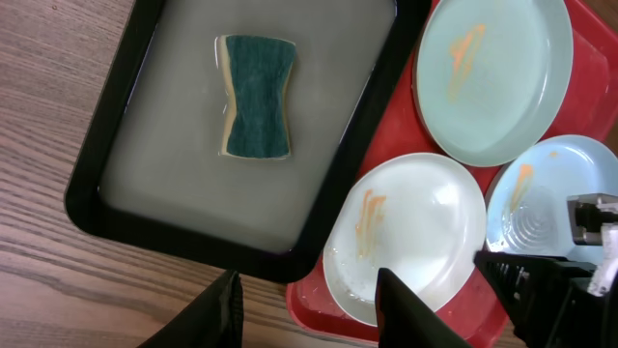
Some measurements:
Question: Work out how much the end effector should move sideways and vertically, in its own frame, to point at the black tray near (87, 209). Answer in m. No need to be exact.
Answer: Go 0.16 meters left and 0.05 meters down.

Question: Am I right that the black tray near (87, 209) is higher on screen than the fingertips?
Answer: Yes.

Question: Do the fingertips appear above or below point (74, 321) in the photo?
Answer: In the photo, the fingertips are above point (74, 321).

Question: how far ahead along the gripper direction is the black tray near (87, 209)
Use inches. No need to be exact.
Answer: Roughly 5 inches.

